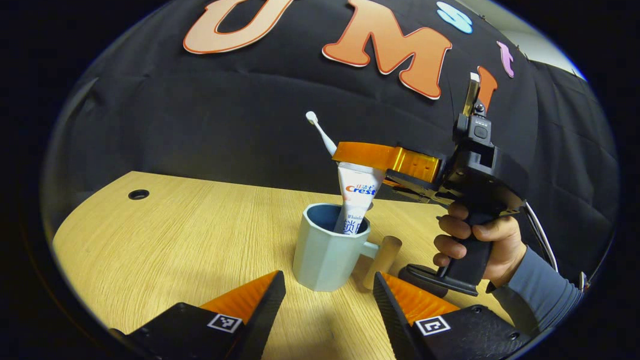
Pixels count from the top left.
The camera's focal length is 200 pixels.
(1) Point [426, 61] farther than point [475, 238] by?
Solution: That's about 27.2 cm.
(2) Roughly how much farther back than point [314, 230] is point [195, 115]?
Solution: 19.7 cm more distance.
(3) I want the one farther from the camera, point [451, 298] or point [291, 127].
Solution: Point [291, 127] is further.
(4) Please report the distance between the lens and point [282, 52].
Solution: Close to 35.7 cm.
(5) Please determine how far apart point [195, 115] and point [426, 61] are.
Solution: They're about 65.8 cm apart.
(6) Point [451, 298] is how far from point [282, 52]?
Solution: Roughly 66.5 cm.
